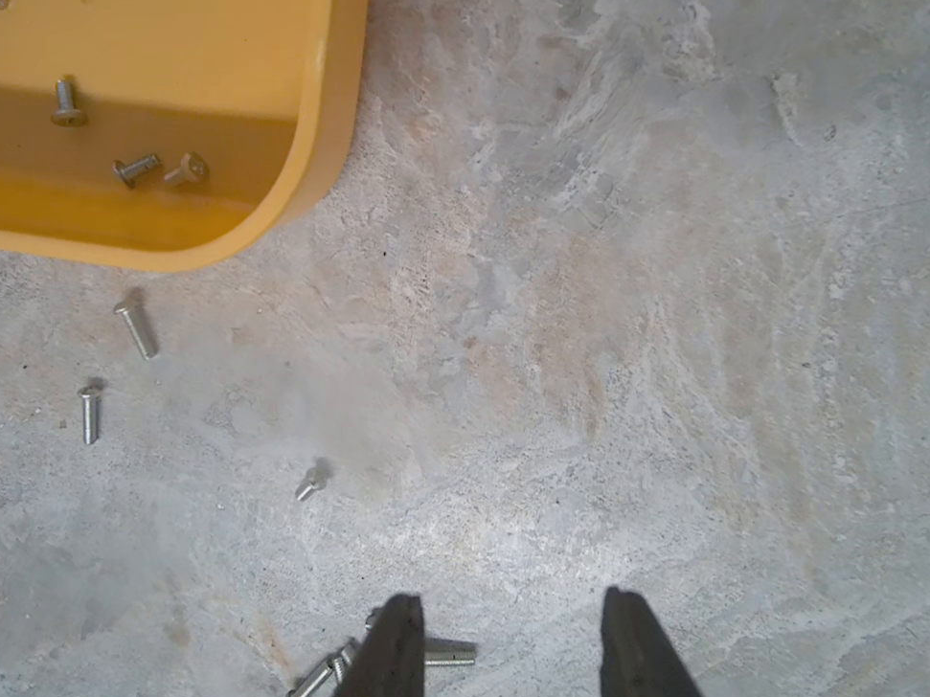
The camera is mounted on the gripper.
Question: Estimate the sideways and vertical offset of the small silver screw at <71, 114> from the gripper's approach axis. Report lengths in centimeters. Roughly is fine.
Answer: 18 cm to the left and 2 cm up

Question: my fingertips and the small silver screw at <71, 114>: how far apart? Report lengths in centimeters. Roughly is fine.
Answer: 26 cm

